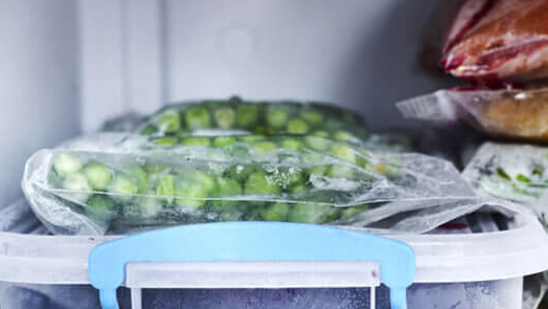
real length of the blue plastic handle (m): 0.107
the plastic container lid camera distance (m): 0.503
